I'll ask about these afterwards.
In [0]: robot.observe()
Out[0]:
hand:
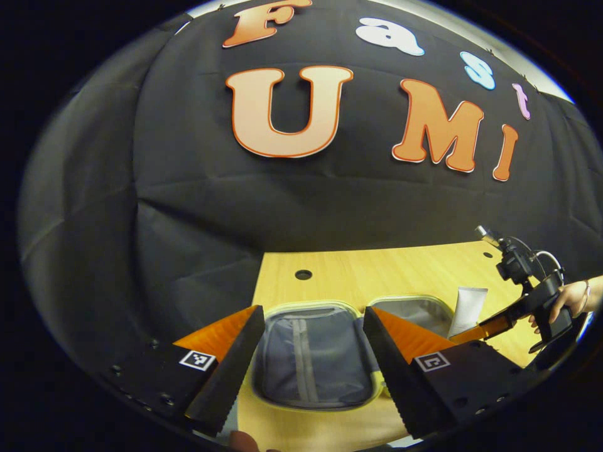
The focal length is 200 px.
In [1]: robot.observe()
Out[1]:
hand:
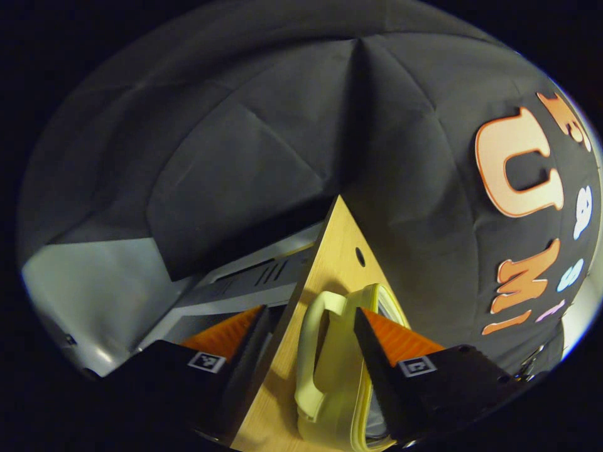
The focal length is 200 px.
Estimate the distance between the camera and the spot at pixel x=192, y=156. Measured from the camera, the spot at pixel x=192, y=156 is 17.5 inches away.
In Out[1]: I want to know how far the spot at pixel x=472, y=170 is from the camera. Measured from the camera, the spot at pixel x=472, y=170 is 12.2 inches away.
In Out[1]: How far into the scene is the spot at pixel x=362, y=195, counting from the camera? Along the camera's viewing axis, the spot at pixel x=362, y=195 is 18.3 inches out.
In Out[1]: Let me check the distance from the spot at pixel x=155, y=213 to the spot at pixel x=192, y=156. Between the spot at pixel x=155, y=213 and the spot at pixel x=192, y=156, the distance is 11.4 inches.
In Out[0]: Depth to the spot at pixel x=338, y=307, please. In camera coordinates, the spot at pixel x=338, y=307 has a depth of 16.9 inches.
